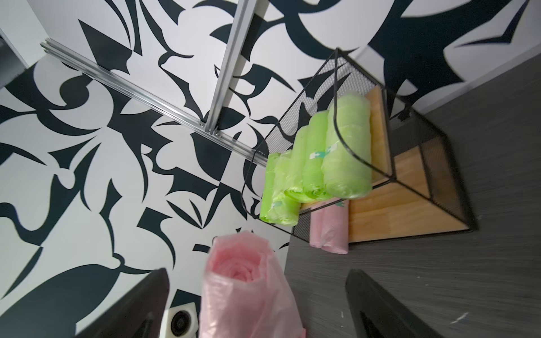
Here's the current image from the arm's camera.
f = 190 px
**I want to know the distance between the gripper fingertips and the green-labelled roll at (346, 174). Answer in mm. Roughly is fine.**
~159 millimetres

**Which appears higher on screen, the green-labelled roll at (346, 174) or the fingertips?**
the green-labelled roll at (346, 174)

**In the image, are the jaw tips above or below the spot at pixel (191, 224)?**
below

